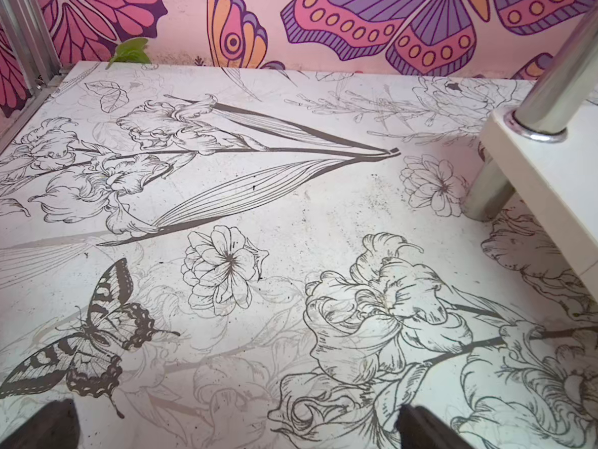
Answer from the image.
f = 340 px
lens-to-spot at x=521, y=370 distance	20 cm.
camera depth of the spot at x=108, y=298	19 cm.
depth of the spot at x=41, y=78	36 cm.
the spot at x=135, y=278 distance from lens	20 cm.
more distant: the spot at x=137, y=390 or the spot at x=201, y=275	The spot at x=201, y=275.
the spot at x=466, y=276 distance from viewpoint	23 cm.
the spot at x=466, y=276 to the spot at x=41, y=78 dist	46 cm.
